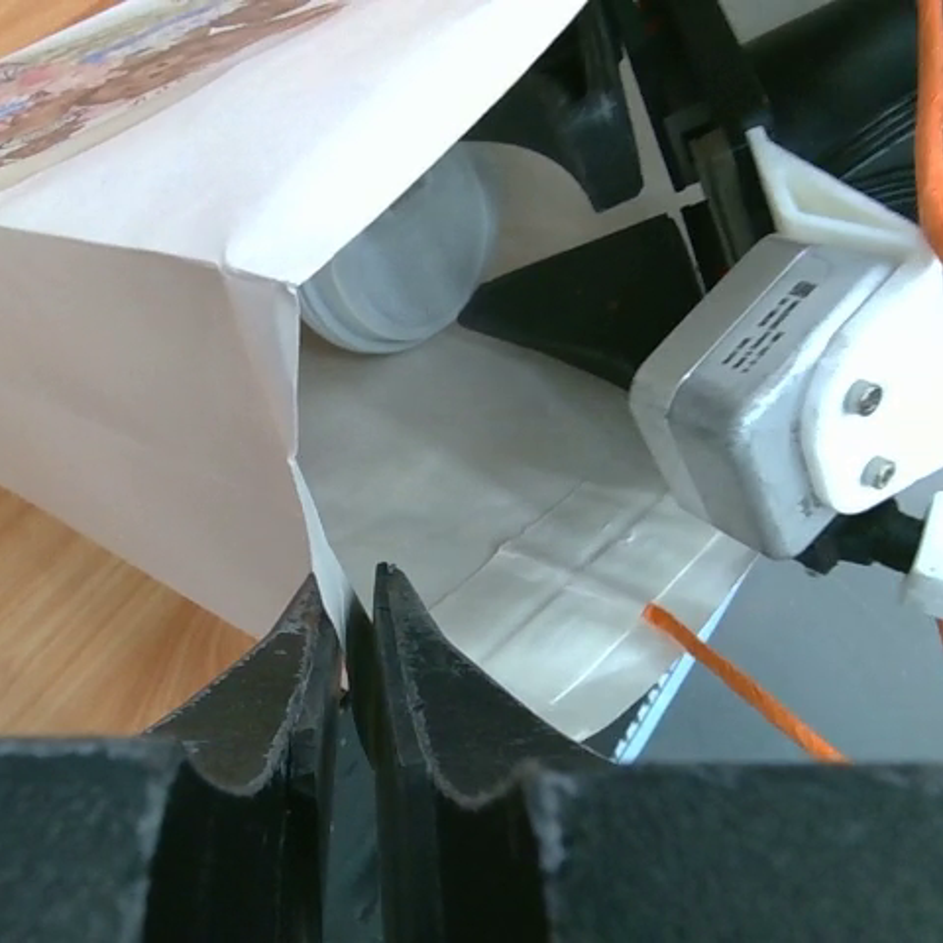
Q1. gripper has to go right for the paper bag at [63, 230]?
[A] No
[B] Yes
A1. [A] No

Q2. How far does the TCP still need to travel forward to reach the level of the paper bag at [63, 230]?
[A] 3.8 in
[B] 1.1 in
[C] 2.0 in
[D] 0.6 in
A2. [B] 1.1 in

